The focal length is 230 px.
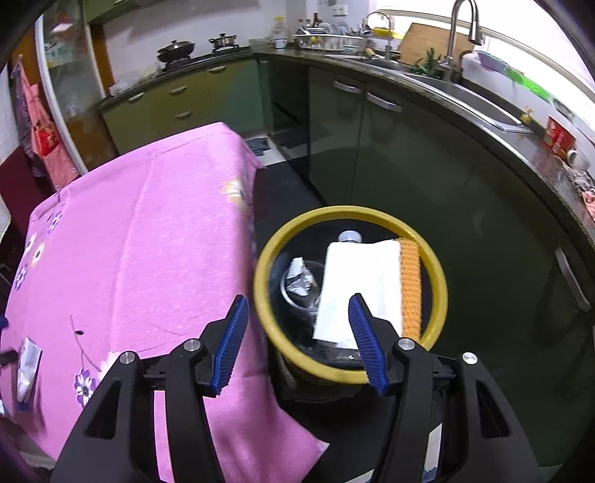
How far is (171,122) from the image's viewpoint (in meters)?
1.396

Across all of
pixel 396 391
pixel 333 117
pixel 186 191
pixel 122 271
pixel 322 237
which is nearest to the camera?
pixel 396 391

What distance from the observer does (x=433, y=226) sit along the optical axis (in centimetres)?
52.0

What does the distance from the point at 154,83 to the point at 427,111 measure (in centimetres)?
172.1

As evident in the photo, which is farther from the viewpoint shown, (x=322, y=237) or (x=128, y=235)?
(x=322, y=237)

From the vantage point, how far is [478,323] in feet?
1.389

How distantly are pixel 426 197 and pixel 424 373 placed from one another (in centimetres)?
56.2

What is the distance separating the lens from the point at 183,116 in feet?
4.603

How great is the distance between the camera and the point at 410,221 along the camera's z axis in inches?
23.75

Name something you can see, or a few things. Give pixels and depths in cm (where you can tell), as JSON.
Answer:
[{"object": "crumpled foil scrap", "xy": [301, 275], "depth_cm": 30.3}, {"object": "yellow-rimmed trash bin", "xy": [350, 214], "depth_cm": 31.5}, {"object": "orange scrubber", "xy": [411, 286], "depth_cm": 23.4}, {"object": "white paper napkin", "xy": [357, 286], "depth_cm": 24.1}, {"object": "plastic bottle", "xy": [350, 237], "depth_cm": 30.4}, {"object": "sink", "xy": [465, 93]}]

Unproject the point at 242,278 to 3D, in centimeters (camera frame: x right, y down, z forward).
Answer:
(-5.2, 3.2, 21.6)

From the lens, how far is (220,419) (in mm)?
127

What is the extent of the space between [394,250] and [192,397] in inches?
10.07

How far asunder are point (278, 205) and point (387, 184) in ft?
2.414

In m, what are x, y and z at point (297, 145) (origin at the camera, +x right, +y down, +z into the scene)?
(0.008, -0.586, 1.258)

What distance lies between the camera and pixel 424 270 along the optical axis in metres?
0.270

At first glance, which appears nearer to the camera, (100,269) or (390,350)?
(390,350)

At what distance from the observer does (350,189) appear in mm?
886
